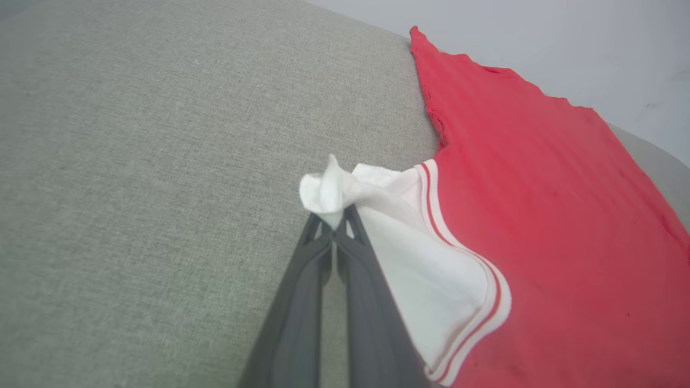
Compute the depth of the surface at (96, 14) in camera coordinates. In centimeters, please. about 23.8 cm
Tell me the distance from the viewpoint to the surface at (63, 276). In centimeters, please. about 12.3 cm
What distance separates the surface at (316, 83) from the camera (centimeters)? about 24.7 cm
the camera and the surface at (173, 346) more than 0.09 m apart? yep
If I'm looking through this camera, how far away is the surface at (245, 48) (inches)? about 9.9 in
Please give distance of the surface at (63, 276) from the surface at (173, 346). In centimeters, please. about 6.7 cm
